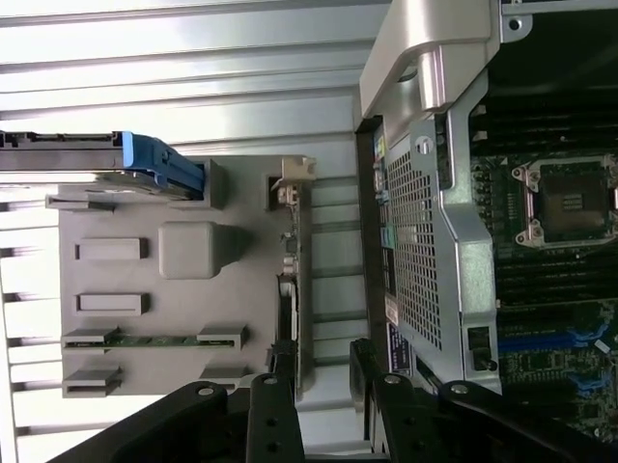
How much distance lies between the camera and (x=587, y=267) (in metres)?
0.320

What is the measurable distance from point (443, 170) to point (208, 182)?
0.177 m

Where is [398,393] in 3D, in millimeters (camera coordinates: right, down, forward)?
(24, 41, 100)

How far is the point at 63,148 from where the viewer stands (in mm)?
179

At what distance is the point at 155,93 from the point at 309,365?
0.277 metres

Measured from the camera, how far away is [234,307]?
332 mm

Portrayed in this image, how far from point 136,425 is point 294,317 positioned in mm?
175

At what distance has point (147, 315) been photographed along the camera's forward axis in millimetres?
329

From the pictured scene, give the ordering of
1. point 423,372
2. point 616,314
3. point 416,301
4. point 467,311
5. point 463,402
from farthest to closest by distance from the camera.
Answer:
point 616,314 > point 423,372 > point 416,301 > point 467,311 > point 463,402

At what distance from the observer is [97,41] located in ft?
1.093

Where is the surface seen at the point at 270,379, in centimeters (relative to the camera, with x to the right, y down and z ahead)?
(-1.1, 4.1, 10.8)

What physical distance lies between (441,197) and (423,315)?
0.076 meters

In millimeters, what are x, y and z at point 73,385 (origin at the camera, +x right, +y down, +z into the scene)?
(-191, 122, 307)

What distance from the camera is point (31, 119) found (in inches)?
13.19

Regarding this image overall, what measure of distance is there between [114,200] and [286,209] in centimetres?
13.7

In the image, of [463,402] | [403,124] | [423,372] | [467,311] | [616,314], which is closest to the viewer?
[463,402]

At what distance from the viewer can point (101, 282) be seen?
12.87 inches

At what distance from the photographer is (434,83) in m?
0.175

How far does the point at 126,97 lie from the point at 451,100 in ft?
0.937

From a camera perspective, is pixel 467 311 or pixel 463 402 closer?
pixel 463 402

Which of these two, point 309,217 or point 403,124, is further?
point 309,217

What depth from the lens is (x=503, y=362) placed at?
0.324 meters

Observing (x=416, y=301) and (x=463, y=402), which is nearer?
(x=463, y=402)
